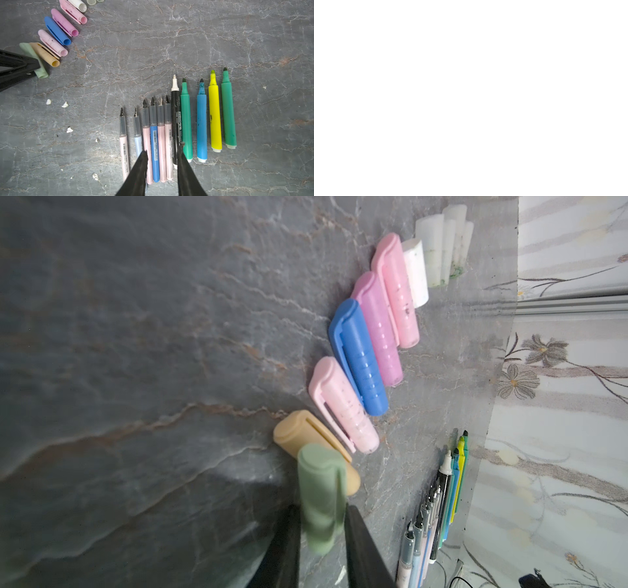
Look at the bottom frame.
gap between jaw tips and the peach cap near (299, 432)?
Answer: 1.5 inches.
